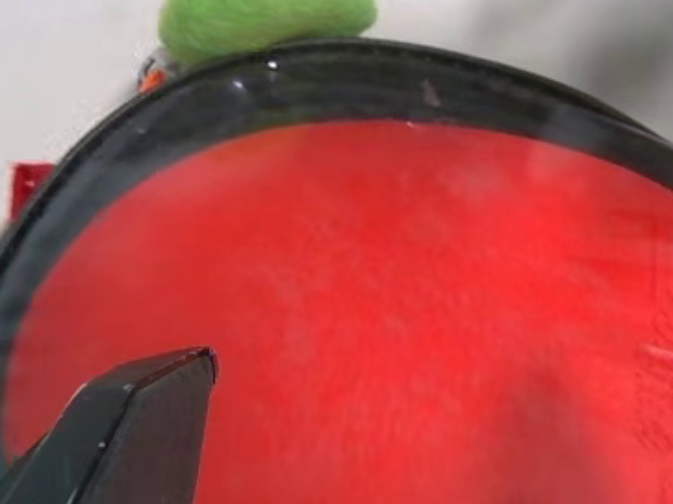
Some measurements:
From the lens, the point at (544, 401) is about 13.9 cm away.
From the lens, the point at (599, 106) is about 18.8 cm away.
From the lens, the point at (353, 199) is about 17.7 cm away.
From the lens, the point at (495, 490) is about 12.8 cm away.
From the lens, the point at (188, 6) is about 20.7 cm away.
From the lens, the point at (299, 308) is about 15.7 cm away.
